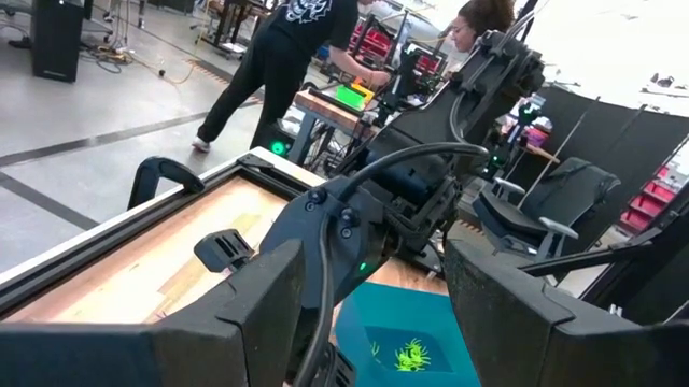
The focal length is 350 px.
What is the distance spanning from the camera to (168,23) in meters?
5.649

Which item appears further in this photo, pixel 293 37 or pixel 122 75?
pixel 122 75

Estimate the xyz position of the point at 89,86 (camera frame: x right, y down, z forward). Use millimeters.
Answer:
(-2117, -906, 2842)

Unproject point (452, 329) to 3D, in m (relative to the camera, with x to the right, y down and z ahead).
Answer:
(0.149, 0.187, 0.488)

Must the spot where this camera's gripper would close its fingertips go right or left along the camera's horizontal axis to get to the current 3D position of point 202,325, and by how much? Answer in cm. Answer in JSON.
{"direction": "left", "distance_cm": 3.4}

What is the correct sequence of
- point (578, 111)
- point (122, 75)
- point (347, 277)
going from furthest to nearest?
1. point (578, 111)
2. point (122, 75)
3. point (347, 277)

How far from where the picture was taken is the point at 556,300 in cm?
6.7

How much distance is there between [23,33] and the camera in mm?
2948

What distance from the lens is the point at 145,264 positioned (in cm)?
40.1

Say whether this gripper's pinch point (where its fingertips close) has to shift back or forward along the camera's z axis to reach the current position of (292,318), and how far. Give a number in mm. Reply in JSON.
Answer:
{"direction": "back", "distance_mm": 19}

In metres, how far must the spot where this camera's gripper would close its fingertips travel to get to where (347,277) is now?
0.092

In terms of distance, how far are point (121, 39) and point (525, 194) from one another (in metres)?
4.538

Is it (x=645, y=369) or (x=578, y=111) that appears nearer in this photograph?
(x=645, y=369)

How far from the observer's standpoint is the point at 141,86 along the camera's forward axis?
3.305 metres

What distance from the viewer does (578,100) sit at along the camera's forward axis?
3.715 metres

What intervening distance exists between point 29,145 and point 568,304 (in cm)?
256.7

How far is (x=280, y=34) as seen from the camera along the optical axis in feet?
6.310

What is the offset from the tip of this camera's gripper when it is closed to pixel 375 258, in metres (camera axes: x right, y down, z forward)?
(0.008, 0.021, 0.118)

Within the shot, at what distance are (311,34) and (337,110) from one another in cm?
54.7

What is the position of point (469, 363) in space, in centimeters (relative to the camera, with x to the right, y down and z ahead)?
(15.9, 21.7, 44.7)

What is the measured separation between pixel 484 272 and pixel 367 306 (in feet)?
1.307

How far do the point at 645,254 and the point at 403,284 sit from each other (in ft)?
1.363

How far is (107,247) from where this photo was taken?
0.386m

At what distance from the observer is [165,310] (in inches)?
14.26

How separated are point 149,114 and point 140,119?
16.2cm

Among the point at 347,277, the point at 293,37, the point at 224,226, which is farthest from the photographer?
the point at 293,37

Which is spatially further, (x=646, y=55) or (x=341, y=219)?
(x=646, y=55)
